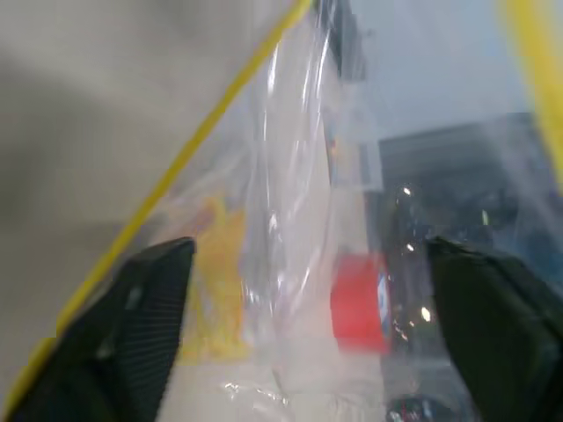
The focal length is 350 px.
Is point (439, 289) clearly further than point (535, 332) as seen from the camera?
Yes

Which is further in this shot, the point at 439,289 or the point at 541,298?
the point at 439,289

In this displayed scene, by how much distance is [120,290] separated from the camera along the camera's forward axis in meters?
0.066

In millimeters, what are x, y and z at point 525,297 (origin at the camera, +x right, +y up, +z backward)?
(46, -16, -64)

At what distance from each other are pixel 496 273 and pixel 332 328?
0.295m

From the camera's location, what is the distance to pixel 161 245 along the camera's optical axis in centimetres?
9.1

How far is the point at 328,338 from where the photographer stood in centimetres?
33.3

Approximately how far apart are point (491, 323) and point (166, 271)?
0.068 metres

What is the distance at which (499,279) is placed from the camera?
0.225 feet

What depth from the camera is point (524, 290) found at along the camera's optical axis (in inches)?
2.57

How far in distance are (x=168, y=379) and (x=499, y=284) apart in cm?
7.7

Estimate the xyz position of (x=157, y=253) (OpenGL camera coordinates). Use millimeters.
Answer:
(-28, -10, -81)

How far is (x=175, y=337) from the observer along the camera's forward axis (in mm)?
84

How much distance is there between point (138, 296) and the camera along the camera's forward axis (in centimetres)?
6.5

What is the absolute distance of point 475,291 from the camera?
7.2 cm

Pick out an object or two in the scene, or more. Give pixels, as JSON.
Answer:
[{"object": "bag", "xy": [290, 220]}]

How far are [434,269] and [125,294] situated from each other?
0.075 meters
